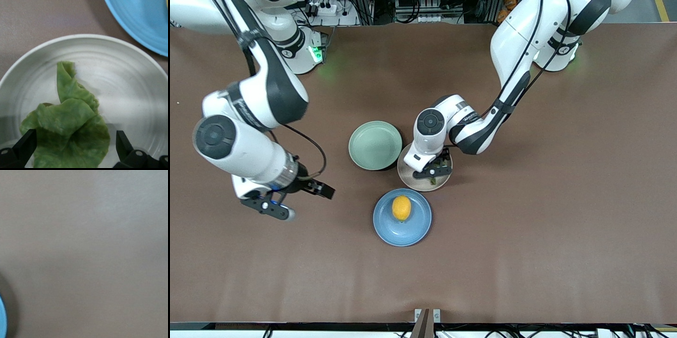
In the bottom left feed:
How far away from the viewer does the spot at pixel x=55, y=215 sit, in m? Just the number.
0.391
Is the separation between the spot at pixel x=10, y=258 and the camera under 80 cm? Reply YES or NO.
YES
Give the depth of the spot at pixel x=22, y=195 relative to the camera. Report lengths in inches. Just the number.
15.2
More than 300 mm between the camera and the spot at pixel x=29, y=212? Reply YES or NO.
YES
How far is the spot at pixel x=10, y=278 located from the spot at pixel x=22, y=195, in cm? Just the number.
13.5
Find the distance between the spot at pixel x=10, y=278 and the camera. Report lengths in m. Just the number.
0.400
